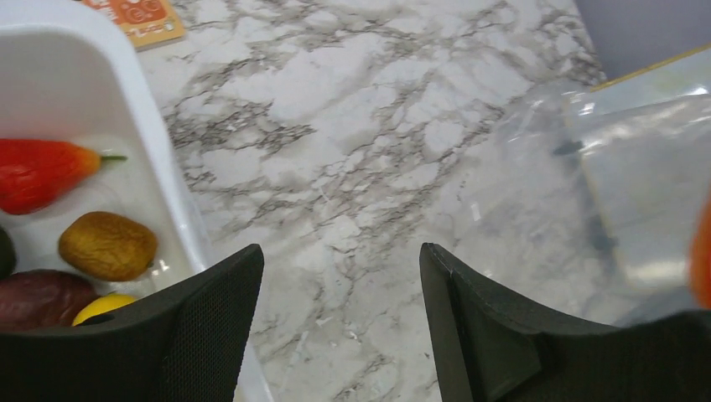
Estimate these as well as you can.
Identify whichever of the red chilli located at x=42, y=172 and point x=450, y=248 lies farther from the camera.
The more distant is point x=450, y=248.

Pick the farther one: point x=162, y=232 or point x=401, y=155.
Point x=401, y=155, by depth.

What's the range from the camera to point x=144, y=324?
Point x=144, y=324 sits about 0.068 m away.

